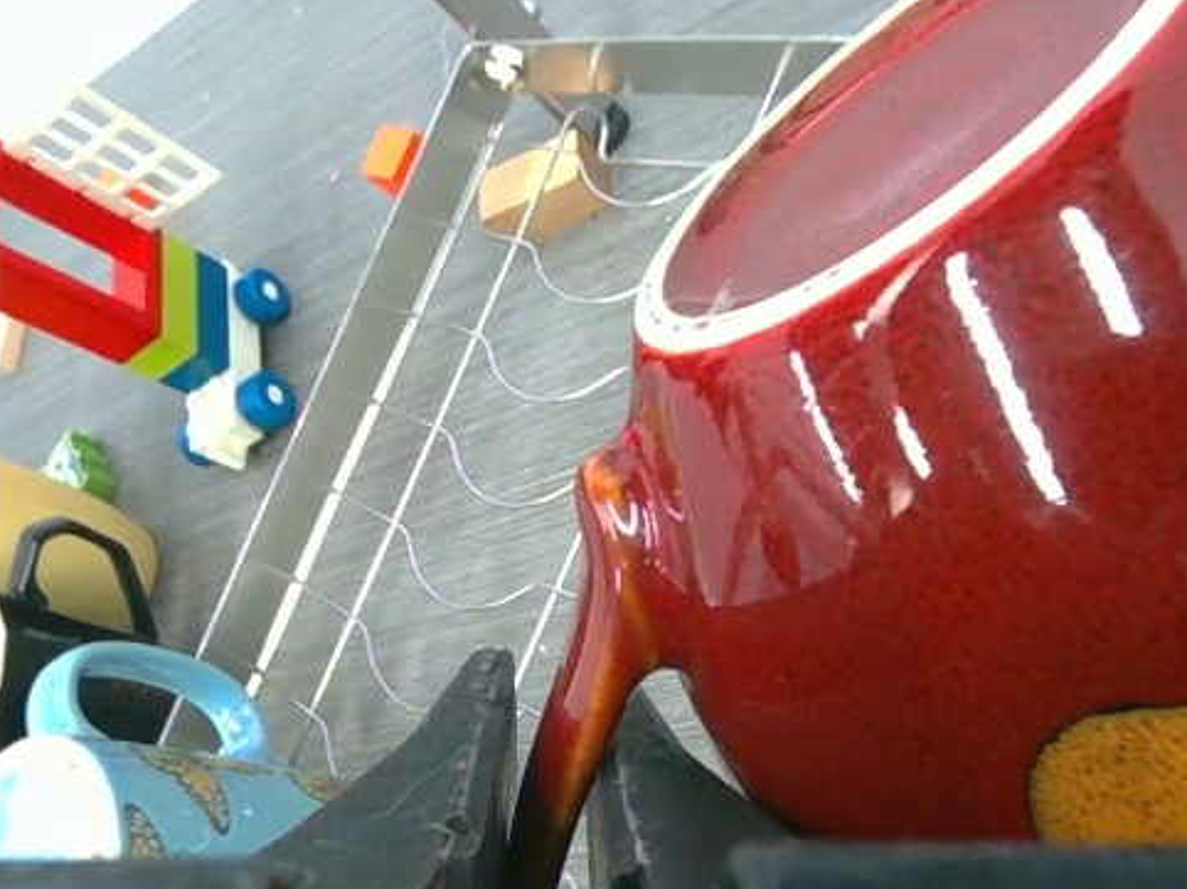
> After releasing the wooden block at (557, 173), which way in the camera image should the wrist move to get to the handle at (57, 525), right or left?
left
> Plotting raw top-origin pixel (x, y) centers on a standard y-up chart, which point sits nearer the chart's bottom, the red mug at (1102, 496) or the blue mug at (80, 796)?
the red mug
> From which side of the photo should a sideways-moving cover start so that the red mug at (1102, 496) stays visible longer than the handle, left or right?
left
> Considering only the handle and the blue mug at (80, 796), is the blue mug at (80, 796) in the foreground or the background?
the foreground
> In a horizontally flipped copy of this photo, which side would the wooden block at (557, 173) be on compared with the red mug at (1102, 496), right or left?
right
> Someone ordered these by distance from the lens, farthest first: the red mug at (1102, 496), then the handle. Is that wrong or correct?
wrong
